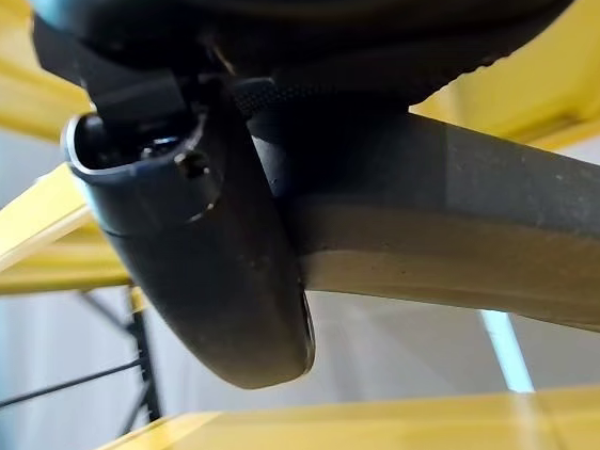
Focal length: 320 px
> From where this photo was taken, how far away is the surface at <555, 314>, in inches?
4.3 inches
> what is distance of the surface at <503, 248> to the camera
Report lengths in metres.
0.086 metres
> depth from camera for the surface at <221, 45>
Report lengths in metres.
0.048 metres
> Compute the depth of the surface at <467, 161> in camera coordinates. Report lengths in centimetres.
8.5 centimetres
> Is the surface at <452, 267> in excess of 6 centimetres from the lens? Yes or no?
yes
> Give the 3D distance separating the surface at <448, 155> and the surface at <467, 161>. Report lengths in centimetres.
0.5 centimetres
